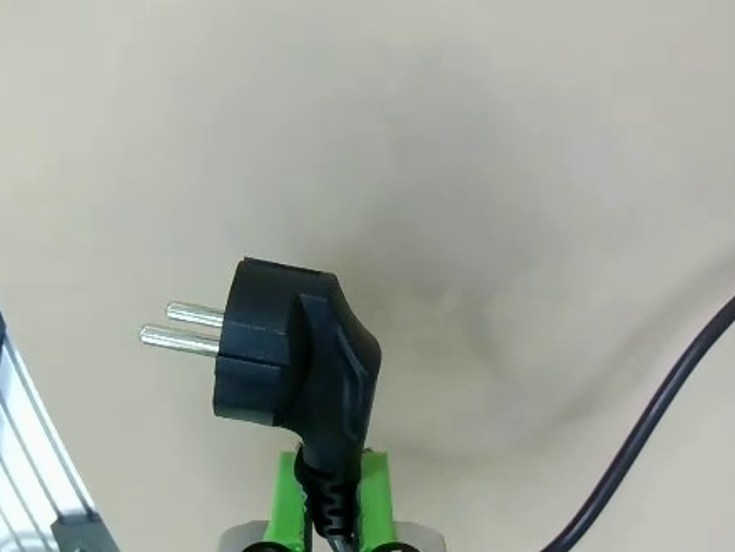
Between the spot at pixel (349, 402) and the spot at pixel (630, 485), the one that lies farther from the camera is the spot at pixel (630, 485).
The plug located at (281, 352) appears at a camera distance of 0.111 m.
Measured from the camera, the spot at pixel (563, 526) is 0.215 m away.
Ranking the spot at pixel (717, 69) and the spot at pixel (341, 487) by depth, the farther comes out as the spot at pixel (717, 69).
From where the picture was taken, the spot at pixel (538, 480) is about 0.214 m away.
Along the camera's viewing axis, the spot at pixel (268, 49) is 0.207 m out.
